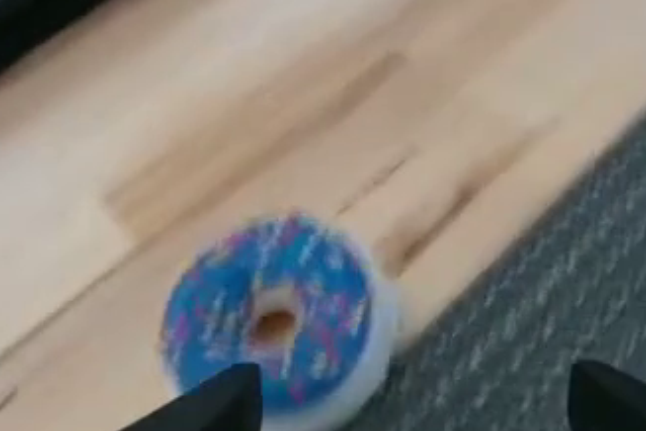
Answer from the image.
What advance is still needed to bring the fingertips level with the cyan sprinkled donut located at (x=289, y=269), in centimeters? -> 2.9 cm
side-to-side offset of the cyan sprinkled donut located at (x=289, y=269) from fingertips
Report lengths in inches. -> 1.0 in left
